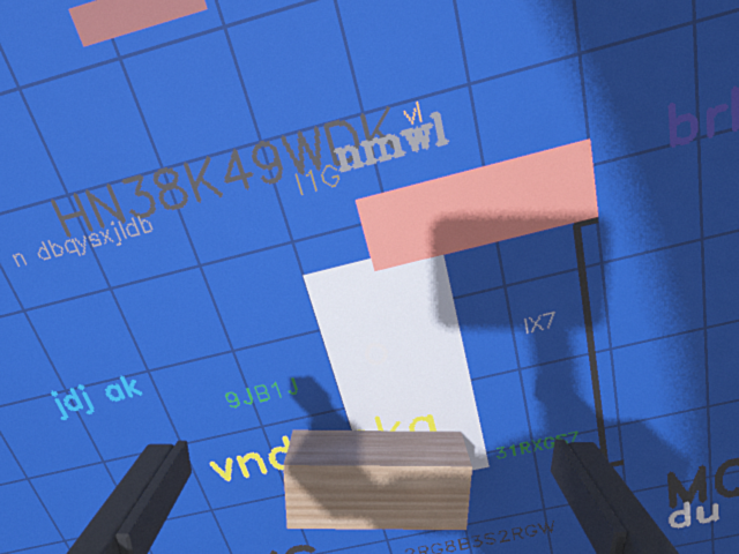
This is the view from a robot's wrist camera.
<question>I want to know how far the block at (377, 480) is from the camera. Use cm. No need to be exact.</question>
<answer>17</answer>
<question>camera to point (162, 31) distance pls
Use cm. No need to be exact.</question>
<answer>14</answer>
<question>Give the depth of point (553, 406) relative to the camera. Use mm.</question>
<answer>181</answer>
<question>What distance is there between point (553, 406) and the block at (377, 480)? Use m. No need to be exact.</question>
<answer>0.08</answer>
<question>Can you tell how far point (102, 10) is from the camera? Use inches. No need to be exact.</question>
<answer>5</answer>
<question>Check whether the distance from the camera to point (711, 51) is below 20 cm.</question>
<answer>yes</answer>
